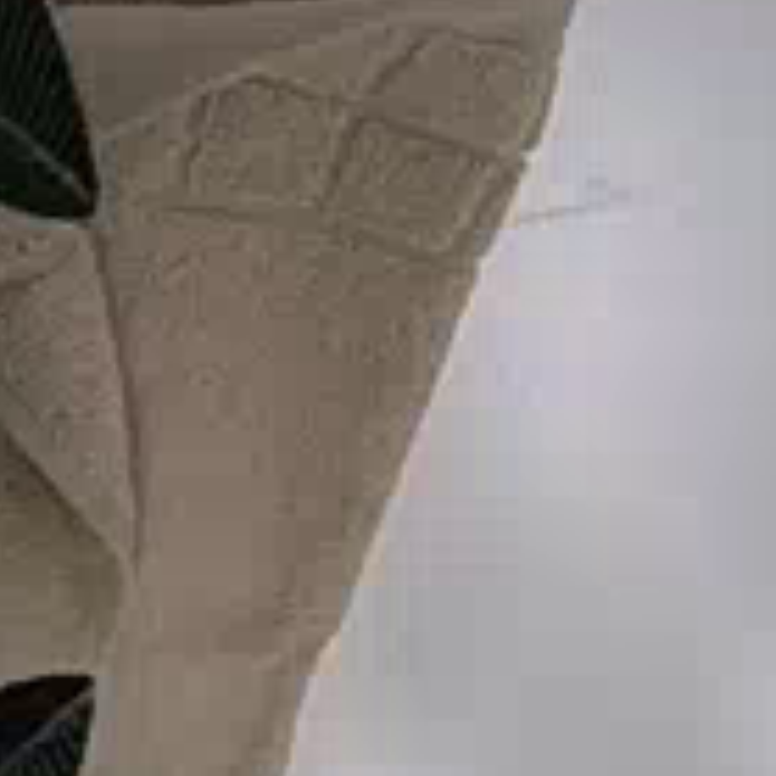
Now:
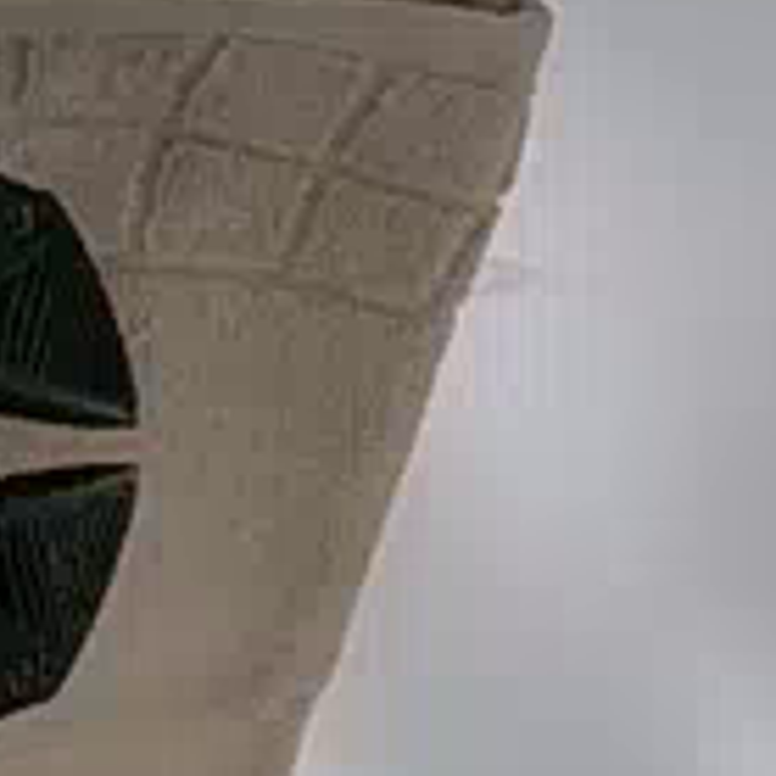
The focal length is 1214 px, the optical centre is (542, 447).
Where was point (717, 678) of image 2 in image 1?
out of view
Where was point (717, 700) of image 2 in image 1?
out of view
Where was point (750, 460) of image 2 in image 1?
out of view
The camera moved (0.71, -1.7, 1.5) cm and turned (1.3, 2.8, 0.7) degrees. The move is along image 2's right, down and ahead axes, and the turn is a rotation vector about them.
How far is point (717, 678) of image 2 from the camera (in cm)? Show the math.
Match in image 1: out of view, so can't triangulate
Estimated depth ≈ 53.9 cm
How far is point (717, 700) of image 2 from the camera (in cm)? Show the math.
Match in image 1: out of view, so can't triangulate
Estimated depth ≈ 55.5 cm
